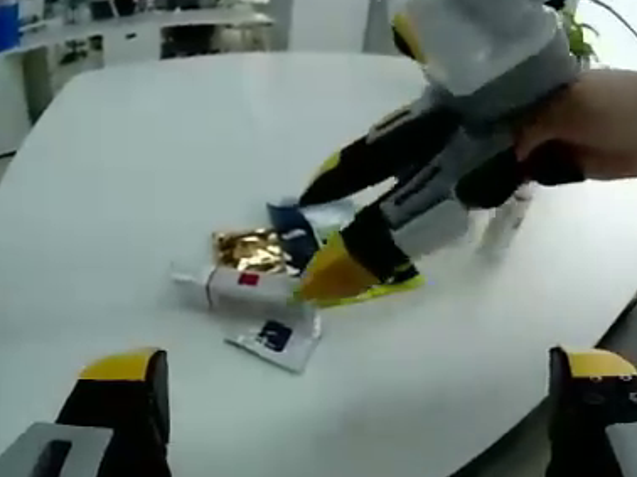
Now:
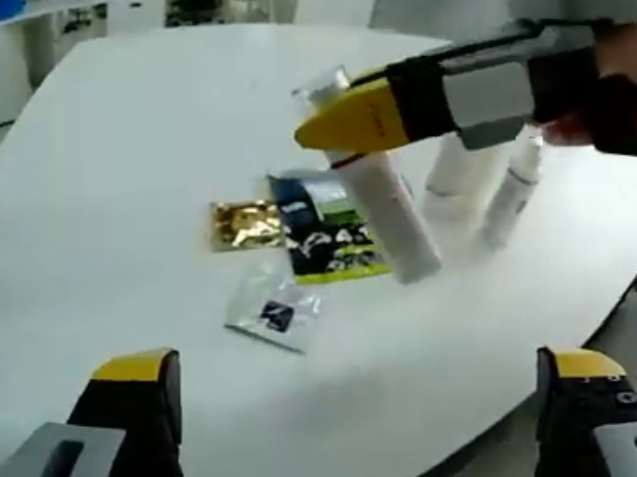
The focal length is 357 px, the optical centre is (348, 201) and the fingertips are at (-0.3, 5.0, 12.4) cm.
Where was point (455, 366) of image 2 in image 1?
[460, 381]
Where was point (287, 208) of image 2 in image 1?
[287, 235]
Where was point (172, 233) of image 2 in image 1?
[173, 262]
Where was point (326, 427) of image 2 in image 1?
[328, 443]
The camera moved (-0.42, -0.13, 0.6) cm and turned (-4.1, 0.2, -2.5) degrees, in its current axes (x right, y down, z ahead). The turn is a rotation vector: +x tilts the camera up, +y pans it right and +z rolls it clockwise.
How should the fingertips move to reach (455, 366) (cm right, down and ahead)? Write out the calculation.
In image 1: (460, 381)
Lens distortion: too large to triangulate
Depth ≈ 23.8 cm
Right of the camera ≈ 8.0 cm
Down from the camera ≈ 12.4 cm
From the fingertips = (right, down, depth) − fingertips = (8.0, 12.4, 23.8) − (-0.3, 5.0, 12.4) = (8.3, 7.4, 11.4) cm
Between the fingers? no
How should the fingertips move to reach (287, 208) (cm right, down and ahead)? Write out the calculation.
In image 1: (287, 235)
Lens distortion: small
Corrected for the turn = (287, 235) rotated by (4.1, -0.2, 2.5) degrees = (285, 207)
Parallax in x = 285 − 287 = -2 px, too small to triangulate
Depth ≈ 34.4 cm
Right of the camera = (x − centre x) × depth / focal length = (287 − 348) × 34.4 / 357 = -5.9 cm
Down from the camera = (y − centre y) × depth / focal length = (208 − 201) × 34.4 / 357 = 0.7 cm
From the fingertips = (right, down, depth) − fingertips = (-5.9, 0.7, 34.4) − (-0.3, 5.0, 12.4) = (-5.6, -4.3, 22.0) cm
Between the fingers? no
